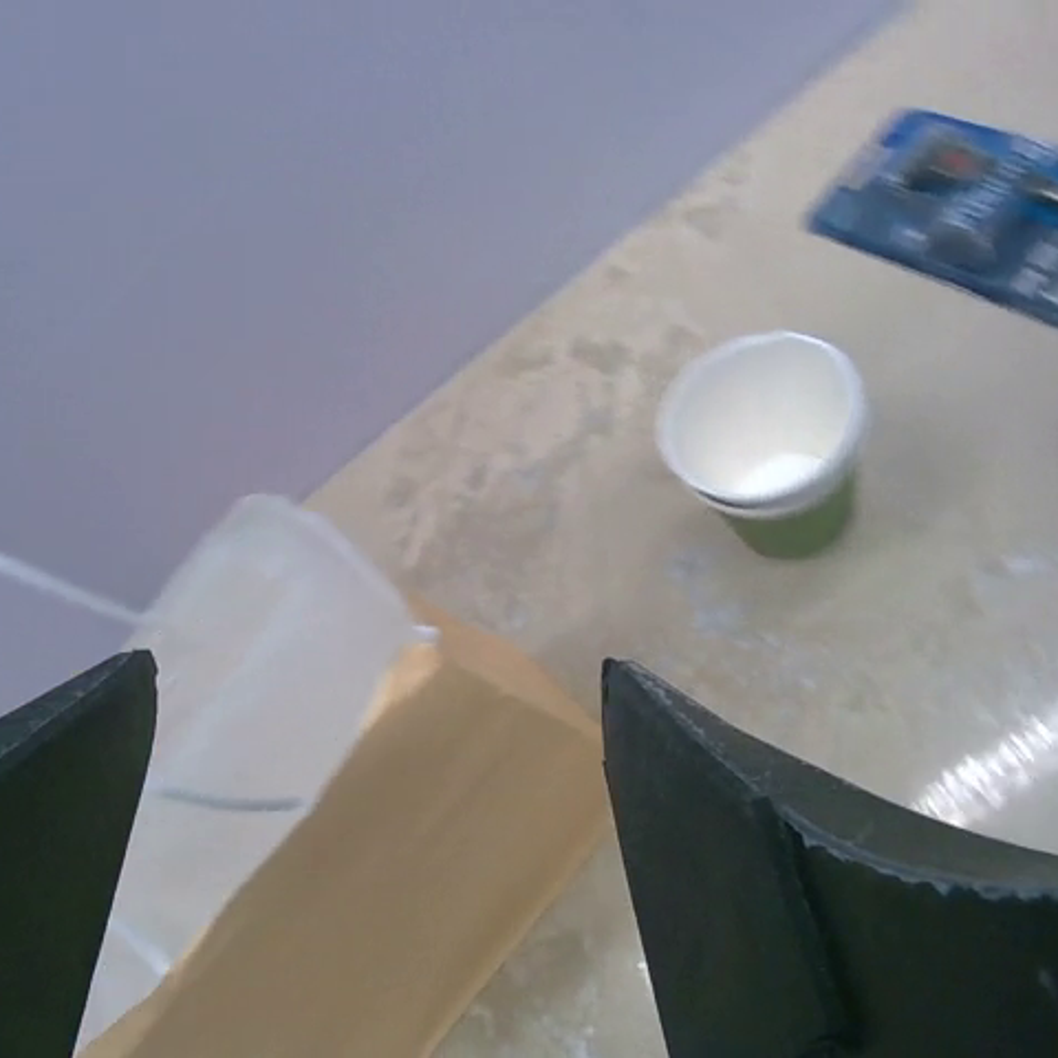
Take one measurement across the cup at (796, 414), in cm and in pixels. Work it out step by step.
True size: about 8.9 cm
Edge pixels: (710, 505), (849, 361)
Size in pixels = sqrt((849 - 710)^2 + (505 - 361)^2) = 200 px
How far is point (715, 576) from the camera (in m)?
0.512
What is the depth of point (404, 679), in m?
0.281
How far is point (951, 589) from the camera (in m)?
0.446
